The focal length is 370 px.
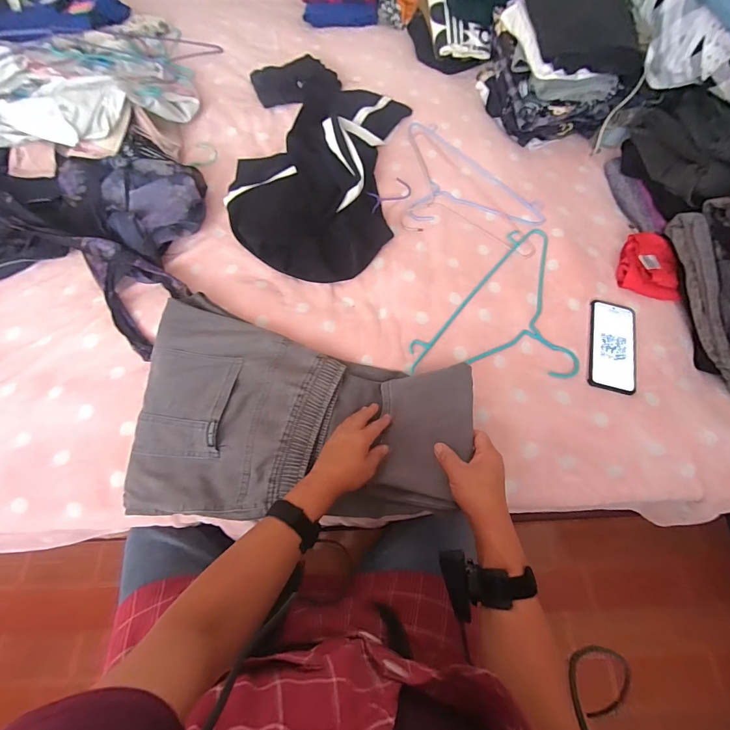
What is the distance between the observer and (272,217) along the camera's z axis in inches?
27.98

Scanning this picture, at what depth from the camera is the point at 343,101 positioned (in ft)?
2.88

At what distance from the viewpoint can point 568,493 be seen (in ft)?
1.93

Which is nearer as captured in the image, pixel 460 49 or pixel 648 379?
pixel 648 379

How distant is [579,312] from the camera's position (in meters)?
0.66

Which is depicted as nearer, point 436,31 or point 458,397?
point 458,397

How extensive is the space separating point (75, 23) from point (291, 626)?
4.171ft

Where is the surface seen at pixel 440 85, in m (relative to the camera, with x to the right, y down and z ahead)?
(0.188, -0.700, 0.926)

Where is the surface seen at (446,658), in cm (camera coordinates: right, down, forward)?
(9.7, 35.2, 44.4)

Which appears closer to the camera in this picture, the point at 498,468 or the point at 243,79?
the point at 498,468

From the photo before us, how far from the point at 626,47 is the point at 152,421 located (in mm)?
1063

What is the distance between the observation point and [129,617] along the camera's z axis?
477 millimetres

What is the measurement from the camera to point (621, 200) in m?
0.78

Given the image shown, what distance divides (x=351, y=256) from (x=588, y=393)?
47.0 cm

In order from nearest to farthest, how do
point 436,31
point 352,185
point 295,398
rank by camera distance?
point 295,398 → point 352,185 → point 436,31

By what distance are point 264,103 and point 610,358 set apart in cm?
93.3

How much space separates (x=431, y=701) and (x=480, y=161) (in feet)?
3.05

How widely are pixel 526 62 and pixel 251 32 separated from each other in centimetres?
76.1

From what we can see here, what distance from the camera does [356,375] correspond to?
612 mm

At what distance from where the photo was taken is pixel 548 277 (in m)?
0.69

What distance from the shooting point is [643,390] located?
2.015 feet

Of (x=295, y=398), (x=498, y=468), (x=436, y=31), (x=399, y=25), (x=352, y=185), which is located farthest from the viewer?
(x=399, y=25)

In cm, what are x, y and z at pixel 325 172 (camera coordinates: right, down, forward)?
(-7.5, -36.8, 70.5)
